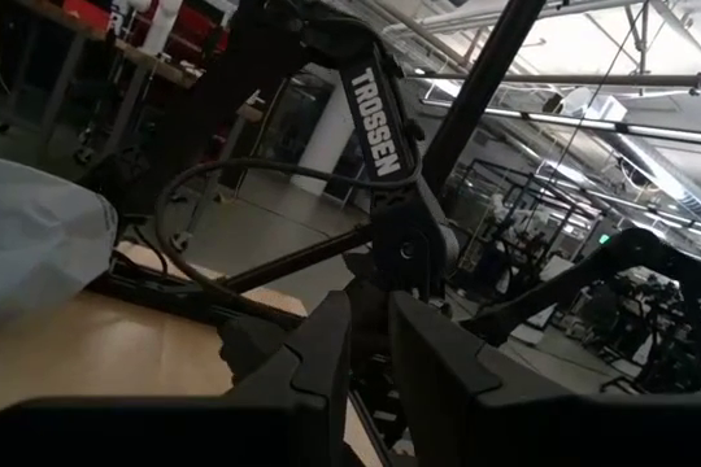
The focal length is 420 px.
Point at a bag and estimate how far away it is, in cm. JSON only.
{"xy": [14, 228], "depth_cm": 35.9}
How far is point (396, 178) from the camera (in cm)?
33.4
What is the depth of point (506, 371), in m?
0.07
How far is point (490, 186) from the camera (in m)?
5.16
